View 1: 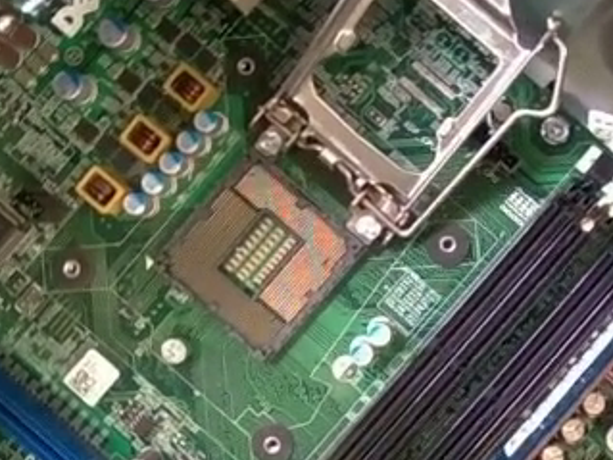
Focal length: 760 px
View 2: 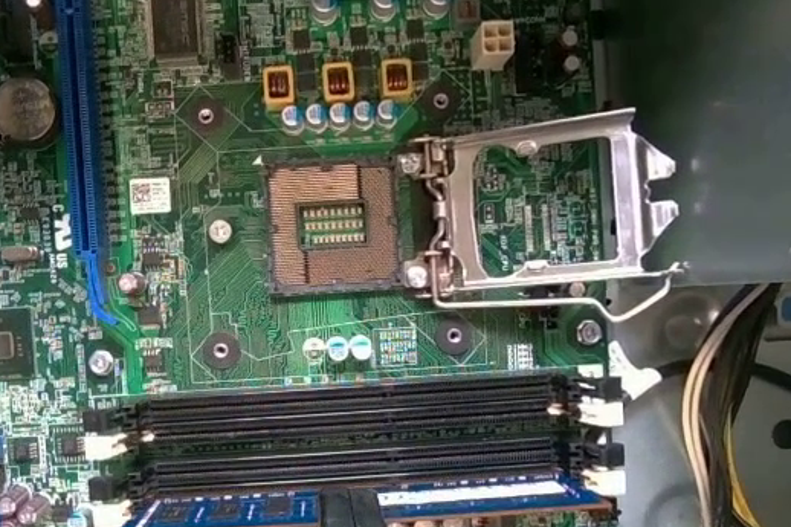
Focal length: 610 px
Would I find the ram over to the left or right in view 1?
Right
